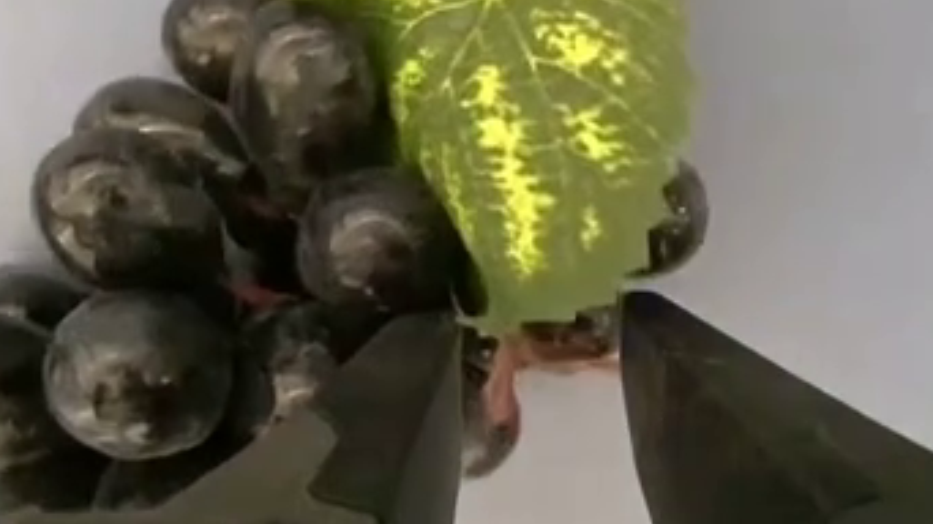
For this image, determine the depth of the leaf located at (x=500, y=42). No need to be exact. Use a full sentence. Answer: The image puts the leaf located at (x=500, y=42) at a depth of 93 millimeters.
how much do i slide the jaws over and up or down so they're lined up on the leaf located at (x=500, y=42)
No need to be exact. Use a full sentence. Answer: To face the leaf located at (x=500, y=42) head-on, the hand should translate 5 millimeters to the left and 38 millimeters up.
